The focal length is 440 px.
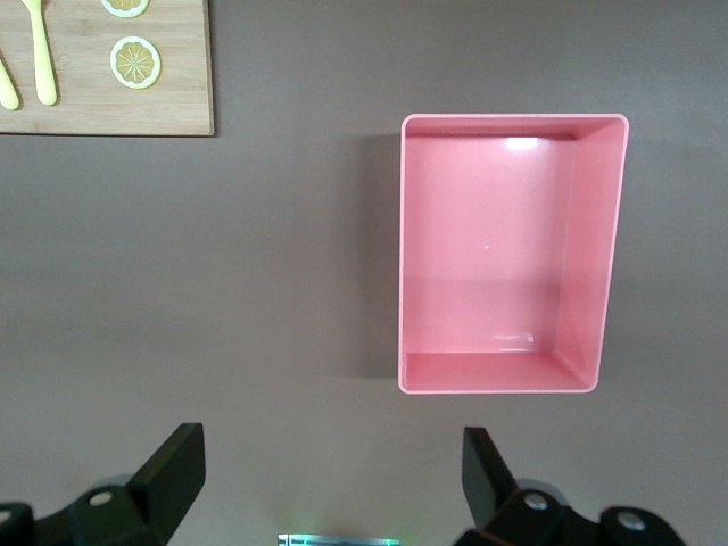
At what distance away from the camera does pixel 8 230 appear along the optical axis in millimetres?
589

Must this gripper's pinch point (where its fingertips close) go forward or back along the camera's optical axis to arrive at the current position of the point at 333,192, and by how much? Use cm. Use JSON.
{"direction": "forward", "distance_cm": 41.4}

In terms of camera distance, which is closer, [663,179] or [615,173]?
[615,173]

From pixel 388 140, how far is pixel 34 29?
17.45 inches

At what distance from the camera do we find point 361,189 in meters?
0.576

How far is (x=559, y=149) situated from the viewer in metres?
0.564

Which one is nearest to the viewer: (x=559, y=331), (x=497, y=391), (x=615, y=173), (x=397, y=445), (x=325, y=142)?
(x=615, y=173)

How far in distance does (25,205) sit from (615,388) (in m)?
0.859

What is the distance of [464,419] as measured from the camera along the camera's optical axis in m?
0.649

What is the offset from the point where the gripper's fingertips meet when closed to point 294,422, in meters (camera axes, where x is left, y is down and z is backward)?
(0.097, 0.159, -0.488)

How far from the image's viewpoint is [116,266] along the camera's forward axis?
599 millimetres

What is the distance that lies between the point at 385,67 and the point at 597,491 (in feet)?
2.279

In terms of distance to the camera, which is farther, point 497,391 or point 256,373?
point 256,373

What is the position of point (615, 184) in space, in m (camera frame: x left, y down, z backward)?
(-0.273, -0.099, -0.479)

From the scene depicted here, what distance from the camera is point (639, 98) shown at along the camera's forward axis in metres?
0.548

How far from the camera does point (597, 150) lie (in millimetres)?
513

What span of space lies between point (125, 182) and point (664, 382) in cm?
80.2

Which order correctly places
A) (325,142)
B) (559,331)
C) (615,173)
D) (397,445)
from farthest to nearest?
(397,445)
(559,331)
(325,142)
(615,173)

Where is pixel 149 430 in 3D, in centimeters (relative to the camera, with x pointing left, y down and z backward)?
(32.6, 23.4, -65.5)

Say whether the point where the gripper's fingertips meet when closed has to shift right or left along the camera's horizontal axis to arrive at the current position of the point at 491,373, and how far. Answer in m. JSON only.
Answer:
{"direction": "right", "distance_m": 0.172}

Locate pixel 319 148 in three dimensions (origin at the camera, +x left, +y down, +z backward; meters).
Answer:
(0.061, -0.162, -0.565)

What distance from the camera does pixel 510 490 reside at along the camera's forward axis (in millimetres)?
114

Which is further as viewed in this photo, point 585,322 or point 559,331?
point 559,331

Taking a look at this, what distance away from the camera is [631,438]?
2.147 ft

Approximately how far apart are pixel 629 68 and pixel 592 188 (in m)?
0.161

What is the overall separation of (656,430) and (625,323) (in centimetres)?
18.2

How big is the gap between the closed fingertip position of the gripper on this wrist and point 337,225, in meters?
0.442
